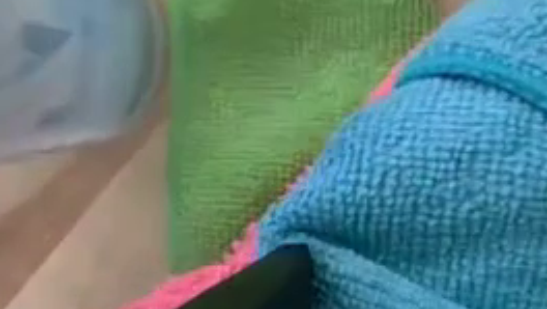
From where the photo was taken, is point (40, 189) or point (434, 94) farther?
point (40, 189)

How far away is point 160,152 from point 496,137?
111 mm

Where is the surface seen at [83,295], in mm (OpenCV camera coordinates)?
(-52, 40, 203)

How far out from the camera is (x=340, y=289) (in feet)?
0.349

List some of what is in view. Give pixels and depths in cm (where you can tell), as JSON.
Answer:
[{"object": "lime green towel", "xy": [264, 13], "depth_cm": 16.1}, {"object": "pink towel", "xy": [175, 295]}]

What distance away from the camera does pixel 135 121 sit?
0.188 meters

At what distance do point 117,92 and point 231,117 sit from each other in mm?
29

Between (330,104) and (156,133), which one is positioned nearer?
(330,104)

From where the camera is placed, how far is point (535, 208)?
9.9cm

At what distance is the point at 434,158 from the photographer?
0.333 ft

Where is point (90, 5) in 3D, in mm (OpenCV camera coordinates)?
(-38, -32, 154)

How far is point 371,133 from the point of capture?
107 mm

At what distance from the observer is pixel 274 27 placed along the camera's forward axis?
0.528 feet

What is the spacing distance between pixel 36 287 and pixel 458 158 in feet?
0.484

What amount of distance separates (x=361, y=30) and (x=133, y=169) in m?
0.075

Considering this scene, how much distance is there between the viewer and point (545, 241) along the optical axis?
100 millimetres

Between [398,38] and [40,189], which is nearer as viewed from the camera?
[398,38]

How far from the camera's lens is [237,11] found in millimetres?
161
